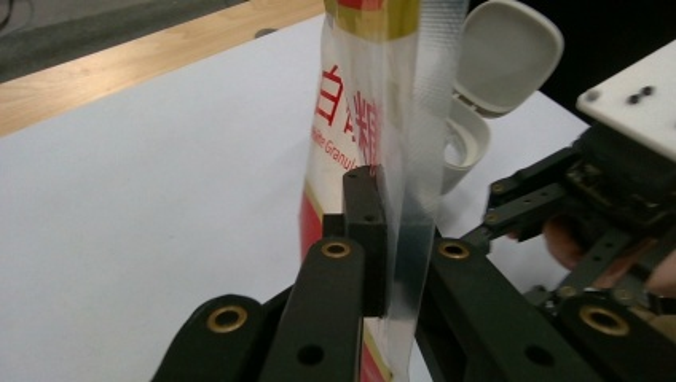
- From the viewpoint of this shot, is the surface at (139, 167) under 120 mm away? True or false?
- false
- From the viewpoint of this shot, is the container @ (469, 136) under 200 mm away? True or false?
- false
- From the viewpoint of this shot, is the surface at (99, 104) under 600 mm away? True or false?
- true
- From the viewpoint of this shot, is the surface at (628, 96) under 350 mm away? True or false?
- true
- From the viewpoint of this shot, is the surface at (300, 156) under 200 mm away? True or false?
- false
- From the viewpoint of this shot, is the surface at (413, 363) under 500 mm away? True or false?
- true
